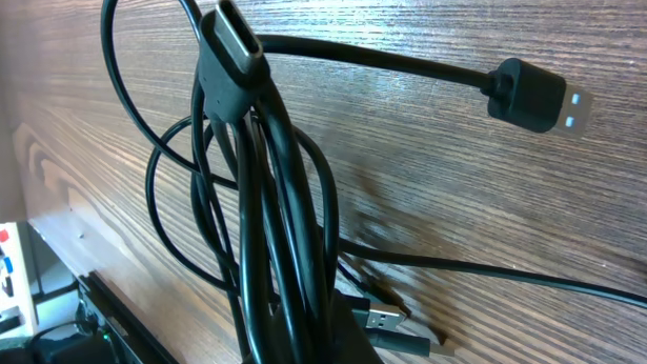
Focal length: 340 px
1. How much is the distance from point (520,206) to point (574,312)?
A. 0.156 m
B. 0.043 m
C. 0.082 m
B
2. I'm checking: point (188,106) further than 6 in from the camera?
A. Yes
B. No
A
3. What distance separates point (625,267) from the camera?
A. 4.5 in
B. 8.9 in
A
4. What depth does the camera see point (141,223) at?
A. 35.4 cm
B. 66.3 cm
A
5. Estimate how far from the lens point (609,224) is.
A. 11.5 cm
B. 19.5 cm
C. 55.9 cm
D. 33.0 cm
A
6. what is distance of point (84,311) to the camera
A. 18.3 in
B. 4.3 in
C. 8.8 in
A
